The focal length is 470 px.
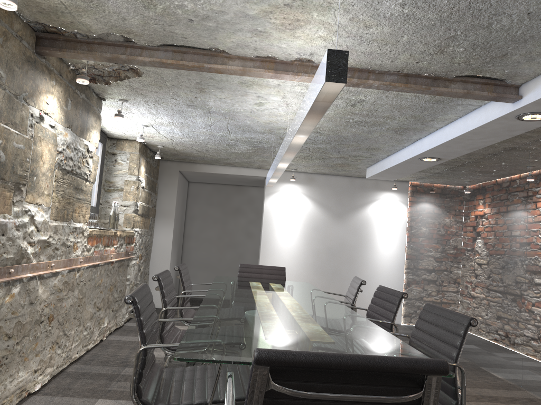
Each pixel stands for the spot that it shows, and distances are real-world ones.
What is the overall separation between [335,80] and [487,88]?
5.71 ft

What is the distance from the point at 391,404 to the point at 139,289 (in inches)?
49.1

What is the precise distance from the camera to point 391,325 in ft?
9.42

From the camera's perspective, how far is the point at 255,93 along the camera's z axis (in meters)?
3.41

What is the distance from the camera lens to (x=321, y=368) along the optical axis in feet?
3.62

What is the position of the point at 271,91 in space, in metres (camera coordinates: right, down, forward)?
(0.01, -0.79, 3.34)

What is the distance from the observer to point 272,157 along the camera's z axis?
5.99 meters

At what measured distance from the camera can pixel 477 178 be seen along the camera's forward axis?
5070 mm

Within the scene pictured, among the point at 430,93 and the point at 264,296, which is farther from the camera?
the point at 264,296

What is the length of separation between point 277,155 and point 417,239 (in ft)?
12.6

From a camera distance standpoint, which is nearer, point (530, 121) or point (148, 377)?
point (148, 377)

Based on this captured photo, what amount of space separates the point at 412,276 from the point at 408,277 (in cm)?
14

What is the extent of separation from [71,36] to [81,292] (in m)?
2.03

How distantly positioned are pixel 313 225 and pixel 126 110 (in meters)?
3.59

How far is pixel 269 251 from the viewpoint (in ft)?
22.7

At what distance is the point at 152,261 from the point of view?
6.77m

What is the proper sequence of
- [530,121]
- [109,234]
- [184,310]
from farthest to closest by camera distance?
1. [109,234]
2. [184,310]
3. [530,121]

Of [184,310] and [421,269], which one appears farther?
[421,269]

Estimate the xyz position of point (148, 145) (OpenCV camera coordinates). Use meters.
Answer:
(-1.52, -0.71, 5.81)

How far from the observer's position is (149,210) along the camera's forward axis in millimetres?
6309

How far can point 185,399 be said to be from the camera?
1.85m

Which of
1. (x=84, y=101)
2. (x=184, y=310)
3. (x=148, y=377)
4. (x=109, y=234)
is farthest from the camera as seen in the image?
(x=109, y=234)

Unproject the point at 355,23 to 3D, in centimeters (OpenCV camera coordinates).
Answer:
(40, -85, 223)
